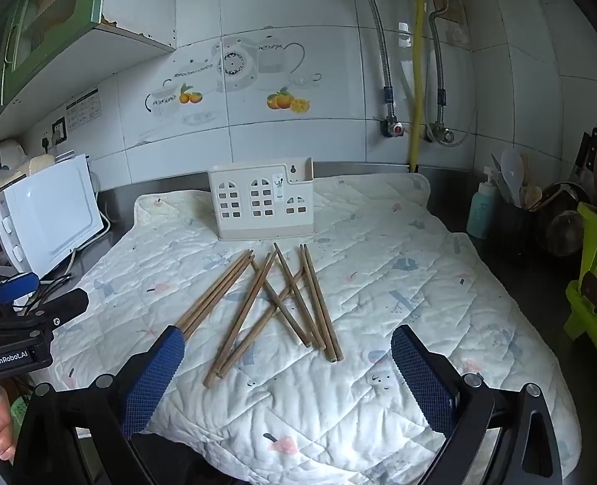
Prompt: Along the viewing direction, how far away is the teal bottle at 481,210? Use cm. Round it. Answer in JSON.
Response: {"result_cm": 45}

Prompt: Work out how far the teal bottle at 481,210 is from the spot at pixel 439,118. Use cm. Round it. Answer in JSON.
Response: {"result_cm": 24}

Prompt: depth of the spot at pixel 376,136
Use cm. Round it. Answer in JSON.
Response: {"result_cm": 57}

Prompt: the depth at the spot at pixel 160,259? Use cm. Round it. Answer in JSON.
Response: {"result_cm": 43}

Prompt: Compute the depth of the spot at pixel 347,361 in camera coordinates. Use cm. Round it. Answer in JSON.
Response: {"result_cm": 23}

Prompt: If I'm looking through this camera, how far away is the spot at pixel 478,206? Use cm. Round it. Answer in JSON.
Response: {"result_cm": 45}

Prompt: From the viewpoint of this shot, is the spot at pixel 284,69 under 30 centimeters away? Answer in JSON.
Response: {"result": false}

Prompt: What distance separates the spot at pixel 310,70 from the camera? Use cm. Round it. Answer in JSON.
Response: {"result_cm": 50}

